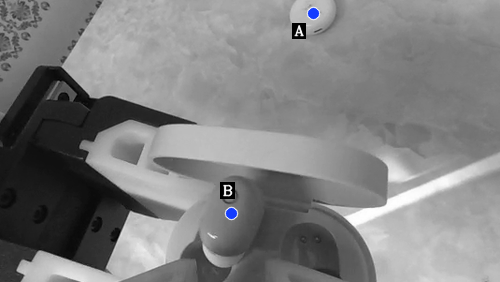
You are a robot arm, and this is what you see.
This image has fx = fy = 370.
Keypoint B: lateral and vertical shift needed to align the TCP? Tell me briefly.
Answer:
0.0 cm left and 1.5 cm up should do it.
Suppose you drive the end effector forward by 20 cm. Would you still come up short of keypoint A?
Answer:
Yes.
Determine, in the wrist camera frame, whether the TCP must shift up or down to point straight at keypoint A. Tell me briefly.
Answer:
Up, in its own frame.
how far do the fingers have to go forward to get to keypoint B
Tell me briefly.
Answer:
I'd say 0.6 cm.
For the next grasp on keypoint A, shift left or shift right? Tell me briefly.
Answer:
Pretty sure it's right.
